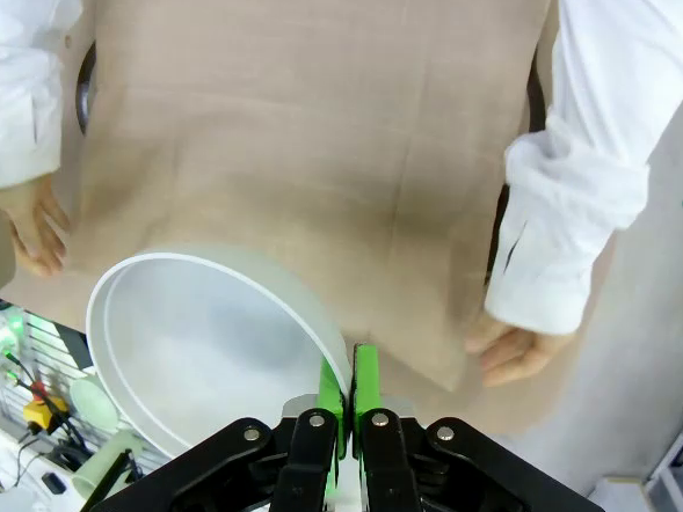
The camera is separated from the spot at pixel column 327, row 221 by 0.37 meters.
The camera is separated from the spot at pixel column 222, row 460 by 0.09 meters.
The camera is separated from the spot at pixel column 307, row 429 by 0.10 meters.
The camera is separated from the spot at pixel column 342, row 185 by 0.36 meters.
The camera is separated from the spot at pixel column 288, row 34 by 0.32 meters.
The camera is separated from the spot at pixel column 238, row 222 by 0.38 meters.
